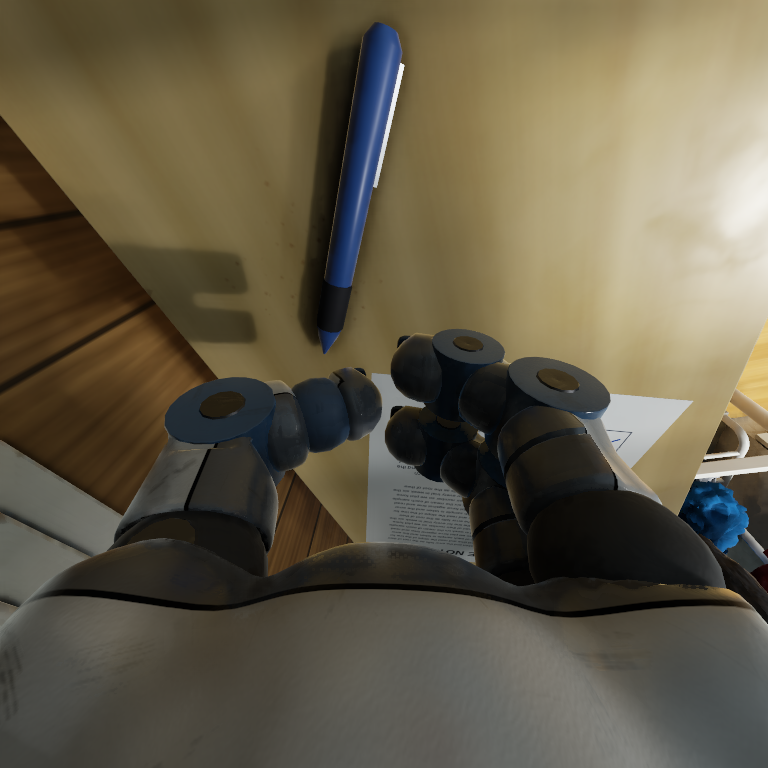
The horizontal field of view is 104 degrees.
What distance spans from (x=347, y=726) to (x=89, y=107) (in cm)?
21.8

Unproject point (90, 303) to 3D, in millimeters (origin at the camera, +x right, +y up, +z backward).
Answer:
(-235, 64, -236)

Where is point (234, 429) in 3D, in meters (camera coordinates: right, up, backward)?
(-0.036, -0.011, -0.071)

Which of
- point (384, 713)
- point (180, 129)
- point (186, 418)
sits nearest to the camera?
point (384, 713)

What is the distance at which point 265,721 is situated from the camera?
23 mm

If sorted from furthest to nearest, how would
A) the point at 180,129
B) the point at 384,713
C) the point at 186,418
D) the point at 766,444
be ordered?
the point at 766,444
the point at 180,129
the point at 186,418
the point at 384,713

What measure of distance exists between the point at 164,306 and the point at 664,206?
270mm

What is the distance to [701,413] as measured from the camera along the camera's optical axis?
0.203 metres

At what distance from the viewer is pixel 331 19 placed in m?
0.107

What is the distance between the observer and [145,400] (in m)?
0.261

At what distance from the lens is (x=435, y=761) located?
0.021 m

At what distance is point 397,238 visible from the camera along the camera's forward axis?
0.150 meters

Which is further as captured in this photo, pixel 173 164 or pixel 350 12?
pixel 173 164

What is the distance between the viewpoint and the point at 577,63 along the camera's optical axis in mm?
109

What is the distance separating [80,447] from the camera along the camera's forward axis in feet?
0.692

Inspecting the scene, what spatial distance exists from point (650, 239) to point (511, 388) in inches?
5.49

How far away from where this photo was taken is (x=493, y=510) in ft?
0.261

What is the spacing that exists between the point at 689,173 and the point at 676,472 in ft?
0.745

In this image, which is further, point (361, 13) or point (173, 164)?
point (173, 164)

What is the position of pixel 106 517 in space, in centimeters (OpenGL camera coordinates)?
(-19.5, -9.4, -20.8)

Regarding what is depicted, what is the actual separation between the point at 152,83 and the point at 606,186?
197 mm

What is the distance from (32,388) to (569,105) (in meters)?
0.333
